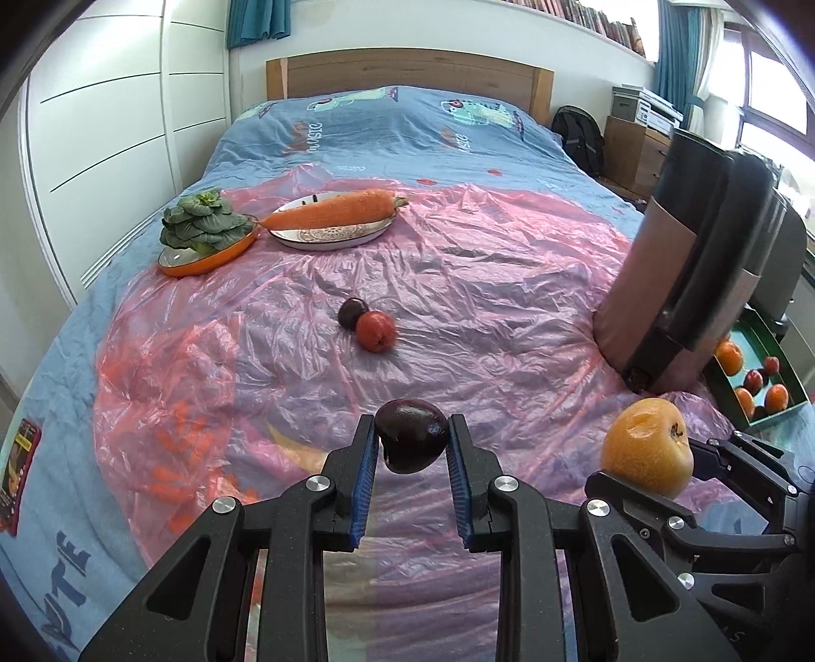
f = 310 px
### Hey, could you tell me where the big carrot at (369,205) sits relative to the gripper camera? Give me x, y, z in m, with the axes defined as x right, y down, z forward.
-0.055, -0.192, 0.404

